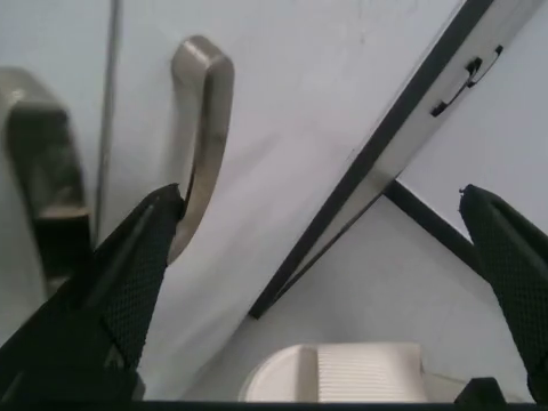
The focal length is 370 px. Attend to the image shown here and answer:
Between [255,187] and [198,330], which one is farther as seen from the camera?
[198,330]

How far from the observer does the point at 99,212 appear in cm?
15.1

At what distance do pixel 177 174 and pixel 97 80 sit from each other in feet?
0.222

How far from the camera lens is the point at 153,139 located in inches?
6.01

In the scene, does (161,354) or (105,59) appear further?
(161,354)

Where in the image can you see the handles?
[203,126]

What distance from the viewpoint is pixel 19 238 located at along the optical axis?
0.123 metres

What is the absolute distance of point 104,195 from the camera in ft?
0.483

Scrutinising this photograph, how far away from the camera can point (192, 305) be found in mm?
318

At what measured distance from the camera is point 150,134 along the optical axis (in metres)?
0.150

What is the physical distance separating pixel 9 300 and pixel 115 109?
0.077 m

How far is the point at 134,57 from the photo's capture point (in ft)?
0.405

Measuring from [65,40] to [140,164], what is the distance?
2.35 inches

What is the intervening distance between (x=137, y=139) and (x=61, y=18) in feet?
0.171

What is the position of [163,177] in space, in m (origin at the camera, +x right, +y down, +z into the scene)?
(-0.050, -0.013, 0.171)

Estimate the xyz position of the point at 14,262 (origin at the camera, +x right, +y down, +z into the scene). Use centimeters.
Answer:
(-8.6, 1.9, 12.6)

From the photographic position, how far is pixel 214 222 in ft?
0.829
